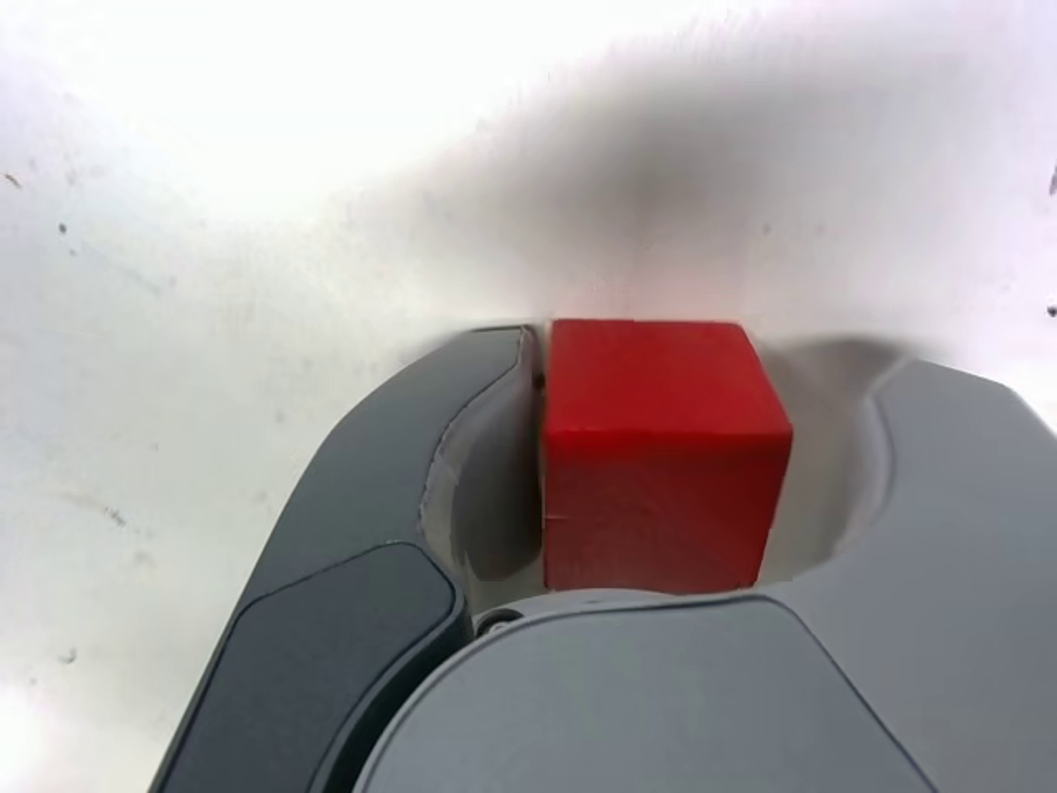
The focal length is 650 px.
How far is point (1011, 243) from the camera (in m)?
0.12
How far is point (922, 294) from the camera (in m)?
0.13
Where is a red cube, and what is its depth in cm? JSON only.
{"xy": [661, 448], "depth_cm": 10.3}
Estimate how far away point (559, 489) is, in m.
0.11
